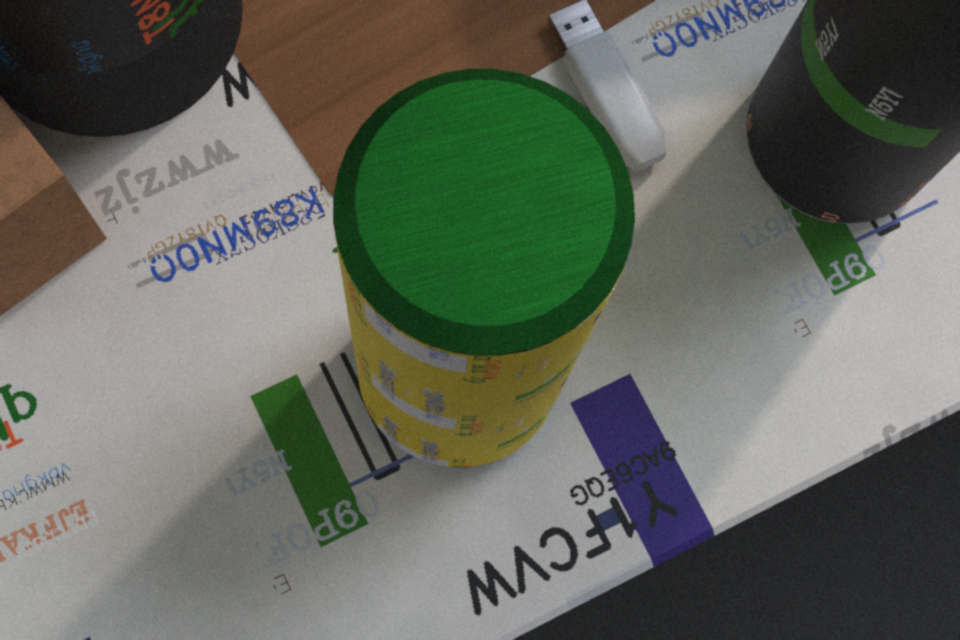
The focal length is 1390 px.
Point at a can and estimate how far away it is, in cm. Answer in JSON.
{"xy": [476, 257], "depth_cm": 23.6}
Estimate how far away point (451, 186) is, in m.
0.24
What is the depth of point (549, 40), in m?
0.39
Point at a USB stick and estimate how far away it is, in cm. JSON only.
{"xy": [609, 85], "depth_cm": 38.0}
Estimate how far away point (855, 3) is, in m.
0.29
